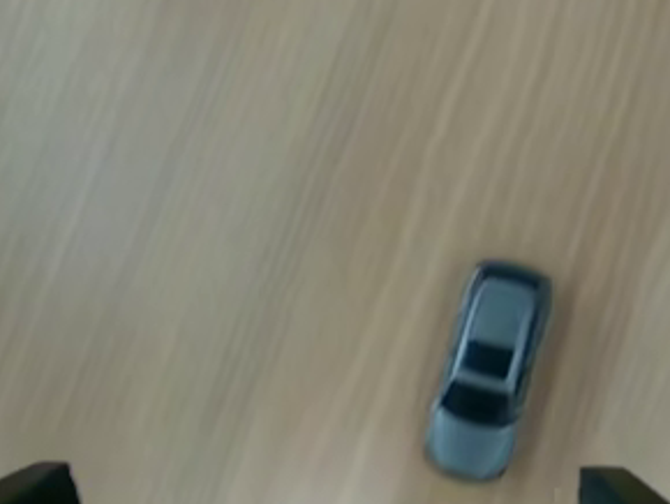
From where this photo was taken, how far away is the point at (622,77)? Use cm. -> ~29.0cm
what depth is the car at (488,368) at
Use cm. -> ~26.3cm
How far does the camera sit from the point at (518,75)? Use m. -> ~0.295m
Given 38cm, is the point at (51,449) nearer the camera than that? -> yes
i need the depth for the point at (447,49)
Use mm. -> ~300mm
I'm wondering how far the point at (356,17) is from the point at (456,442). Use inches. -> ~5.7in
